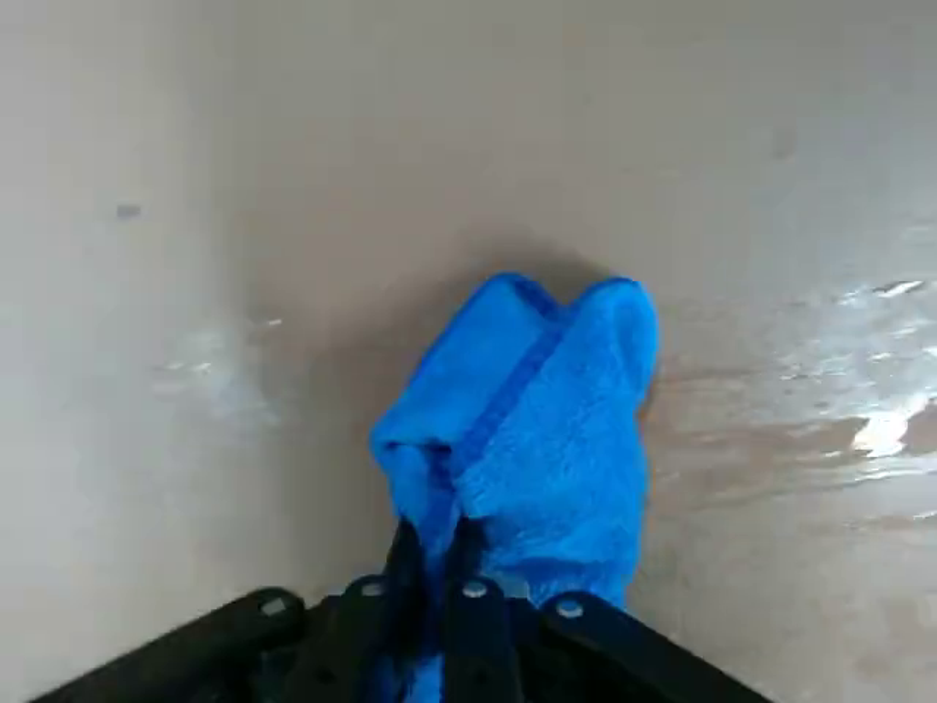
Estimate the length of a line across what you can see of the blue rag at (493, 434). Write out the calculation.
Real size ≈ 6.8 cm
Edge pixels: (376, 425), (640, 446)
Size in pixels = √((640 - 376)² + (446 - 425)²) = 265 px
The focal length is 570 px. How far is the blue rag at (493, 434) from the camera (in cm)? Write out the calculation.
Depth = focal length × real size / size in pixels = 570 × 6.8 / 265 = 14.6 cm
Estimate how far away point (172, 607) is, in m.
0.188
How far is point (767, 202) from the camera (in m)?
0.151
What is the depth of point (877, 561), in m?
0.194
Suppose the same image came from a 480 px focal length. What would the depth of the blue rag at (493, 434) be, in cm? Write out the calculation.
Depth = focal length × real size / size in pixels = 480 × 6.8 / 265 = 12.3 cm
